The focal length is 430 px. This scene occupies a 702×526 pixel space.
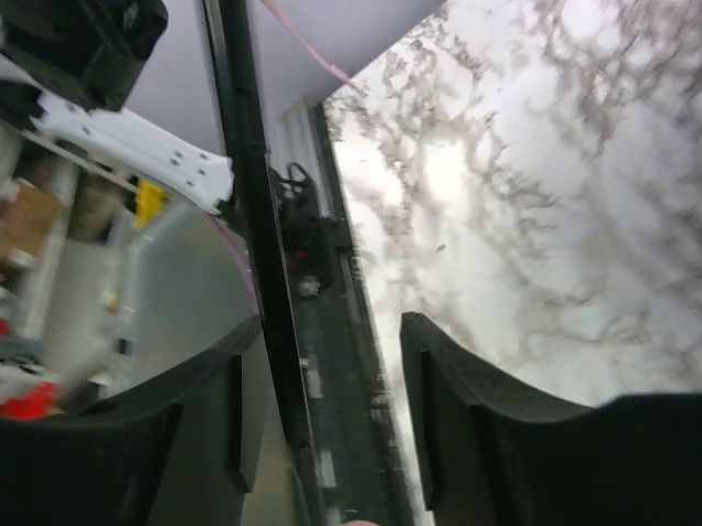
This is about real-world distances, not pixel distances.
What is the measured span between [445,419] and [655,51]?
0.487 m

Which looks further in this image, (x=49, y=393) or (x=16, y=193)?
(x=16, y=193)

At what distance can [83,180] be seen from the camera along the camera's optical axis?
96.09 inches

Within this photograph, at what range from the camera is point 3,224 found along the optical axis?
1997 mm

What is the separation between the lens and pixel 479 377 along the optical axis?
0.283 feet

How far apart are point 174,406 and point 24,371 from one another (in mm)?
2217

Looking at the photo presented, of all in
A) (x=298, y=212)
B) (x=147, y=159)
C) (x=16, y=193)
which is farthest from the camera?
(x=16, y=193)

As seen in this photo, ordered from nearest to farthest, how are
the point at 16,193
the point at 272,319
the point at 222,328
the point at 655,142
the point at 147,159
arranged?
1. the point at 272,319
2. the point at 655,142
3. the point at 147,159
4. the point at 222,328
5. the point at 16,193

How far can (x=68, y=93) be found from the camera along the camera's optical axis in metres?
0.237

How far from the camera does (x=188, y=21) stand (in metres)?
0.637

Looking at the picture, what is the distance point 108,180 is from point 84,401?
78.65 inches

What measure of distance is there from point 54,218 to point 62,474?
2.653 metres

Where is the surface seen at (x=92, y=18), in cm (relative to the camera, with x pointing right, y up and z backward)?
(-11.8, 11.2, -19.7)

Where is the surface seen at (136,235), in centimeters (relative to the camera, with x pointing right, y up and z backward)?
(-50.9, 6.5, -102.7)

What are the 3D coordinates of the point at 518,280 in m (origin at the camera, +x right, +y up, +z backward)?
(0.160, -0.017, -0.411)

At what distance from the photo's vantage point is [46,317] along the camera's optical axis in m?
2.189

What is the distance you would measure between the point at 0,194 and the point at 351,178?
2229mm

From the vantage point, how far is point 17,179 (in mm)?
2201

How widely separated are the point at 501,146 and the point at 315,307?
0.298 metres

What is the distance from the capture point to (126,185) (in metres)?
2.466

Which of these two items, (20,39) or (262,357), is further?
(20,39)

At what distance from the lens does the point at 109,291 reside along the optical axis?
2409 mm

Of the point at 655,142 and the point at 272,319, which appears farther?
the point at 655,142
